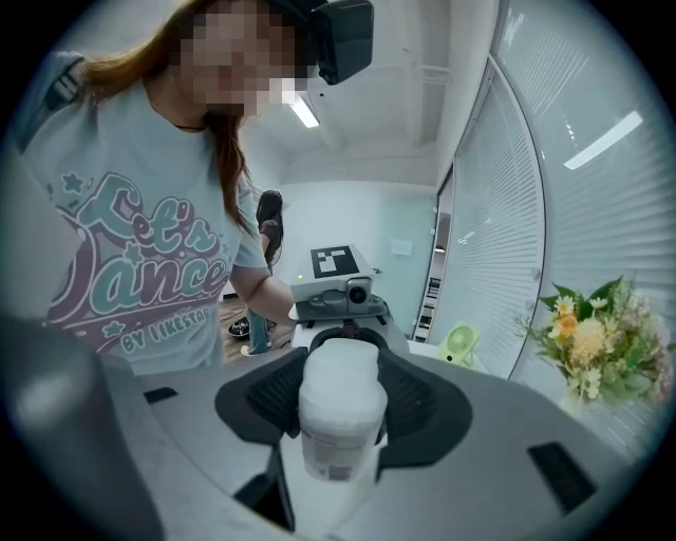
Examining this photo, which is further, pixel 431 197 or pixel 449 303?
pixel 431 197

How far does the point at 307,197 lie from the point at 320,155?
35.53 inches

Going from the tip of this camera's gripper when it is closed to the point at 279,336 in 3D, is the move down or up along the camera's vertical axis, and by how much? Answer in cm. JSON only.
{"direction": "down", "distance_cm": 75.3}

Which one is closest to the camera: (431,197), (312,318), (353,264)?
(312,318)

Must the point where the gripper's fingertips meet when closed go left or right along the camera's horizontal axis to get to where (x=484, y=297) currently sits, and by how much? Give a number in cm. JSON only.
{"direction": "right", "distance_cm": 67.5}

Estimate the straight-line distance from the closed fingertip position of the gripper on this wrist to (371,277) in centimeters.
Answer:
8.8

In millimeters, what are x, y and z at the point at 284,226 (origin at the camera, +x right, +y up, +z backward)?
(-1124, 868, -2876)

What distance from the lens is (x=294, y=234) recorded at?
110.22 inches

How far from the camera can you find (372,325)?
0.15 meters

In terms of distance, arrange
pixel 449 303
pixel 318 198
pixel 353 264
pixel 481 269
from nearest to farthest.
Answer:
pixel 353 264, pixel 481 269, pixel 449 303, pixel 318 198

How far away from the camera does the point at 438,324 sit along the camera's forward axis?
3.762 ft

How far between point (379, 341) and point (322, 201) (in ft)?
9.17

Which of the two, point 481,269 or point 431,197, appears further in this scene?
point 431,197

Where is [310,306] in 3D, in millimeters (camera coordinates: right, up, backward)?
(-37, -38, -169)

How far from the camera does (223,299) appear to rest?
2460 millimetres

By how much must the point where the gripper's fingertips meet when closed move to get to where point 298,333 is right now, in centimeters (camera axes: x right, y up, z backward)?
(-3.6, -0.6, -3.8)

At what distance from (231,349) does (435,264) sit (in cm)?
270.0

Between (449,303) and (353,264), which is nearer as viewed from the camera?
(353,264)

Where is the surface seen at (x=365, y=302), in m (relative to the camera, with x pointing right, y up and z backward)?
(0.023, -0.031, -0.160)

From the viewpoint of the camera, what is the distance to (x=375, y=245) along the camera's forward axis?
2.30 meters

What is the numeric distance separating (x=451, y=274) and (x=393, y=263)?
3.674ft

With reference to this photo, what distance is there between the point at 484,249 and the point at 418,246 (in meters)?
1.47

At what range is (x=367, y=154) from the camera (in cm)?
236.6

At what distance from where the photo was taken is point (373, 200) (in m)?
2.30

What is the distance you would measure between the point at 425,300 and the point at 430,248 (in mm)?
722

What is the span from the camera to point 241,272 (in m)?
0.33

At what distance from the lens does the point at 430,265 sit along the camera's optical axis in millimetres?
2038
